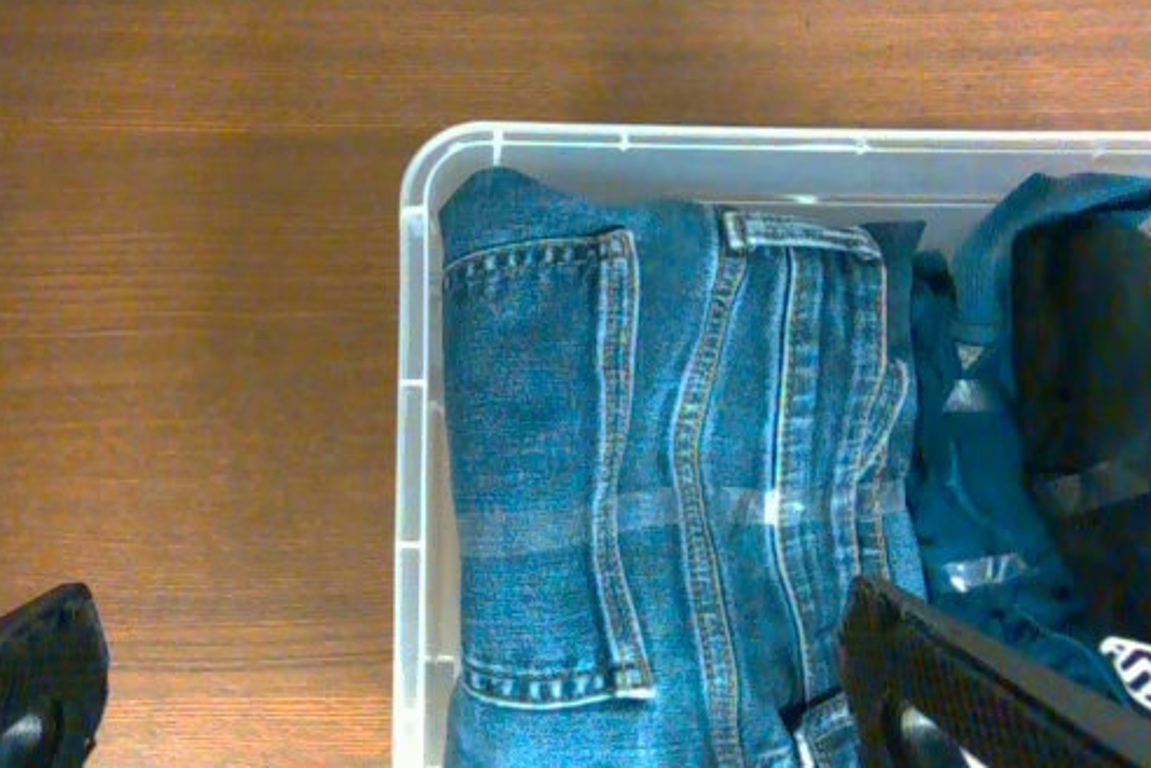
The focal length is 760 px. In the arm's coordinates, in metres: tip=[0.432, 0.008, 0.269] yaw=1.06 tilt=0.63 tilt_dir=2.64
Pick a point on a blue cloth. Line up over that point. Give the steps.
Blue cloth: pixel (997, 572)
Spot straight below the gripper: (477, 542)
Offset right in the picture ~ 0.207 m
Offset up in the picture ~ -0.016 m
Picture right, in the arm's axes = (cos(yaw), sin(yaw)) = (cos(1.06), sin(1.06)) = (0.489, 0.872)
Picture up, in the arm's axes = (-sin(yaw), cos(yaw)) = (-0.872, 0.489)
Move = offset right * picture right + offset up * picture up = 0.207 * (0.489, 0.872) + (-0.016) * (-0.872, 0.489) = (0.115, 0.173) m
New position = tip + move = (0.432, 0.008) + (0.115, 0.173) = (0.547, 0.181) m
Length of the move = sqrt(0.115**2 + 0.173**2) = 0.208 m
Already lined up (within 0.02 m)? 0.208 >= 0.02, so no
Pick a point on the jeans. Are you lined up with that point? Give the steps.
Jeans: pixel (679, 399)
Spot straight below the gripper: (477, 542)
Offset right in the picture ~ 0.071 m
Offset up in the picture ~ 0.048 m
Picture right, in the arm's axes = (cos(yaw), sin(yaw)) = (cos(1.06), sin(1.06)) = (0.489, 0.872)
Picture up, in the arm's axes = (-sin(yaw), cos(yaw)) = (-0.872, 0.489)
Move = offset right * picture right + offset up * picture up = 0.071 * (0.489, 0.872) + 0.048 * (-0.872, 0.489) = (-0.007, 0.085) m
New position = tip + move = (0.432, 0.008) + (-0.007, 0.085) = (0.425, 0.093) m
Length of the move = sqrt((-0.007)**2 + 0.085**2) = 0.085 m
Lined up (within 0.02 m)? 0.085 >= 0.02, so no
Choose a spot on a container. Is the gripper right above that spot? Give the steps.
Container: pixel (841, 176)
Spot straight below the gripper: (477, 542)
Offset right in the picture ~ 0.131 m
Offset up in the picture ~ 0.128 m
Picture right, in the arm's axes = (cos(yaw), sin(yaw)) = (cos(1.06), sin(1.06)) = (0.489, 0.872)
Picture up, in the arm's axes = (-sin(yaw), cos(yaw)) = (-0.872, 0.489)
Move = offset right * picture right + offset up * picture up = 0.131 * (0.489, 0.872) + 0.128 * (-0.872, 0.489) = (-0.048, 0.177) m
New position = tip + move = (0.432, 0.008) + (-0.048, 0.177) = (0.384, 0.185) m
Length of the move = sqrt((-0.048)**2 + 0.177**2) = 0.183 m
Lined up (within 0.02 m)? 0.183 >= 0.02, so no
